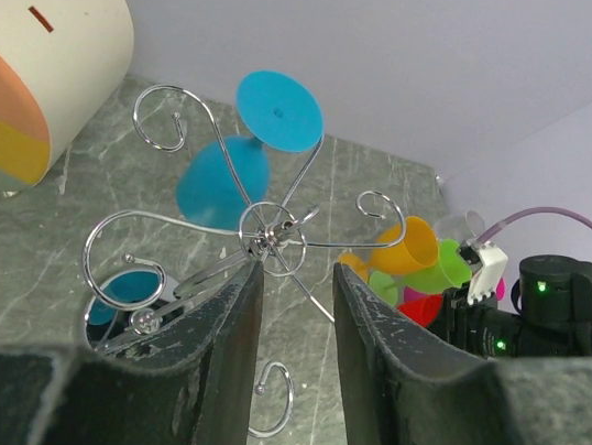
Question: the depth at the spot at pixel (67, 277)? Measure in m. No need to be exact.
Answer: Approx. 0.52 metres.

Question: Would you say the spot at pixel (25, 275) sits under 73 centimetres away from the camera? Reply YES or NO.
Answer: YES.

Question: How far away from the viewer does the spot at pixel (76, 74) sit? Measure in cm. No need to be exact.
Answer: Approx. 39 centimetres.

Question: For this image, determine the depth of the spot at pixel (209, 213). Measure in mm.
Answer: Approx. 423 millimetres.

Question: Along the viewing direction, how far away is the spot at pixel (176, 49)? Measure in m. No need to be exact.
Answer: Approx. 0.64 metres.

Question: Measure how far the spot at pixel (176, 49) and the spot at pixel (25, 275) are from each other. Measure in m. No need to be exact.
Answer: Approx. 0.38 metres.

